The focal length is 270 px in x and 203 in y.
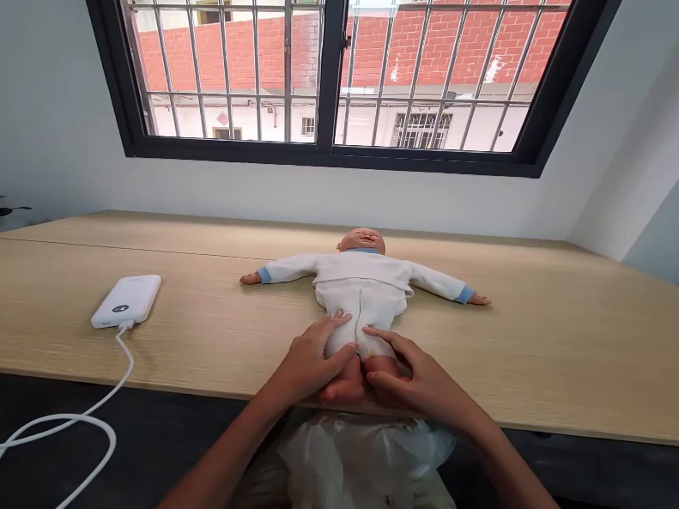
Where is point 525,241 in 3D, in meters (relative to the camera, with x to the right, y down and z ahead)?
(0.688, -0.070, 1.052)

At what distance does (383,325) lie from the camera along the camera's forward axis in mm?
424

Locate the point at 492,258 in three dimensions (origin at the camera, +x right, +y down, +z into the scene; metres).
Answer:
(0.503, 0.012, 0.935)

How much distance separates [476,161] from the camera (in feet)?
3.27

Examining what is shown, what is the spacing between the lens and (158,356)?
0.37 m

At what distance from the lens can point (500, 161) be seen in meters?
0.94

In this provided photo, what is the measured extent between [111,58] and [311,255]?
1.03 metres

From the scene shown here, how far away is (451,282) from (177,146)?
3.294 ft

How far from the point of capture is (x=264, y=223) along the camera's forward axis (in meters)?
1.22

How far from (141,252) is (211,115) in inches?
225.92

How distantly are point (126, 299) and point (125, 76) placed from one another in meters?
0.96

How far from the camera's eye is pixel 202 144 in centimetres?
84.0

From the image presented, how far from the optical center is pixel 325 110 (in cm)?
80.8

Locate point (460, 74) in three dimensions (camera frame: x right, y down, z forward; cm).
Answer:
(156.9, -306.5, 328.1)

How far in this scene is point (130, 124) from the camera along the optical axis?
82.6 centimetres

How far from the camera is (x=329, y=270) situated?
1.779ft

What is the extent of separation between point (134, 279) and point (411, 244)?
885 millimetres
